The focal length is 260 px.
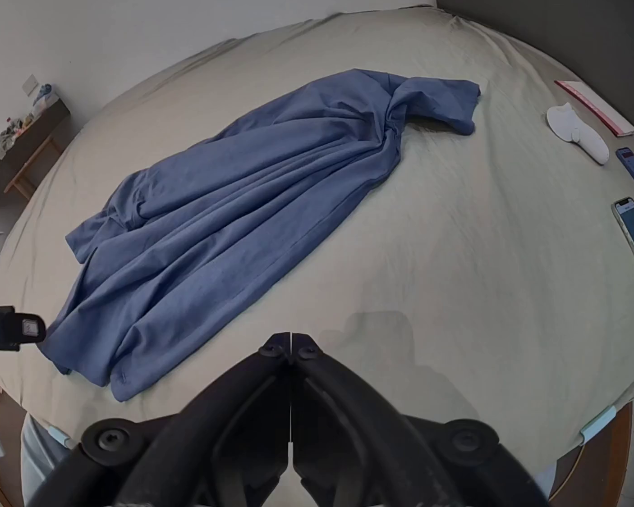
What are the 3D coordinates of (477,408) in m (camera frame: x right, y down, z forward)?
(0.124, 0.120, 0.150)

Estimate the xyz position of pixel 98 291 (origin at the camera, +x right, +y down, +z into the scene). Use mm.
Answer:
(-257, 53, 229)

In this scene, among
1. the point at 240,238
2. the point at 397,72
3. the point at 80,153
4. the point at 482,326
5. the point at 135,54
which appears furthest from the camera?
the point at 135,54

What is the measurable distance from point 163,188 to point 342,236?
26.8 cm

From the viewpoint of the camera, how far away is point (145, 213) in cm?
29.8

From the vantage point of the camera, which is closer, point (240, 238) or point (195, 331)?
point (195, 331)

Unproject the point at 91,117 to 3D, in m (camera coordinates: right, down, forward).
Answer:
(-1.457, -0.858, 1.054)

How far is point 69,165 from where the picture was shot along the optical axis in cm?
60.2

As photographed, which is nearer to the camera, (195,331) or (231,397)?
(231,397)

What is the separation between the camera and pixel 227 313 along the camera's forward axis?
0.22 metres

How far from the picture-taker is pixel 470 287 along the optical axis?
0.20m

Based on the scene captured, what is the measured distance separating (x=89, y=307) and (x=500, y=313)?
418mm

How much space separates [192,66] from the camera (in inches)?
30.83

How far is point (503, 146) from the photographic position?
0.27 meters

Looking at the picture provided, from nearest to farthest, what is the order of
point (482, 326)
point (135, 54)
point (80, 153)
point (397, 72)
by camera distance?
point (482, 326), point (397, 72), point (80, 153), point (135, 54)

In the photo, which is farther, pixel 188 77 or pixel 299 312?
pixel 188 77

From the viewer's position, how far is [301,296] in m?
0.23

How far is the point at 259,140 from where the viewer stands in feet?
1.05

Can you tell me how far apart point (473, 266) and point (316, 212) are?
162 mm

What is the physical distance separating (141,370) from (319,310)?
0.630 ft

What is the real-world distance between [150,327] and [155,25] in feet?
4.73

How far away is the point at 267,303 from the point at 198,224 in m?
0.12

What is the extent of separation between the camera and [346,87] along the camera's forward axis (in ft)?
1.12
